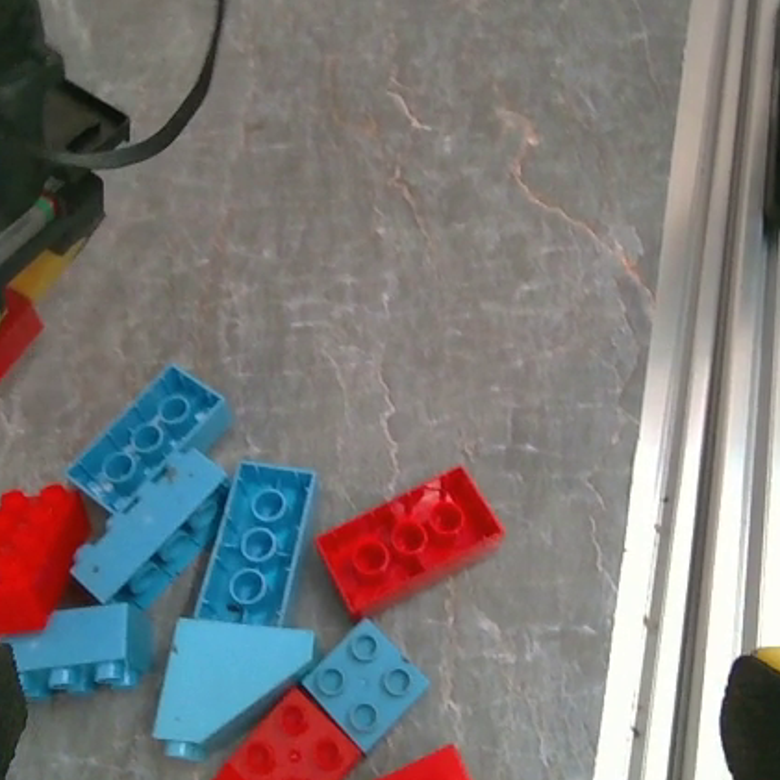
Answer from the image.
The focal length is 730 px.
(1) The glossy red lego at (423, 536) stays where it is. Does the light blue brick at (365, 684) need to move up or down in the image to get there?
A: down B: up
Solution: B: up
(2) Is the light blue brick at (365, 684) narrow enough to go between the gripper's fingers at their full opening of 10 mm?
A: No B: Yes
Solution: A: No
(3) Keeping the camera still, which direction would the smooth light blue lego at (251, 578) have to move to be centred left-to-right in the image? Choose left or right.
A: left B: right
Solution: B: right
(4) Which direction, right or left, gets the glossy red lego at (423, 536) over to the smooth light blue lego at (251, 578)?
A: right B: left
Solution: B: left
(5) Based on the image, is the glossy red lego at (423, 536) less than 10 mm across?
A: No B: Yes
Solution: A: No
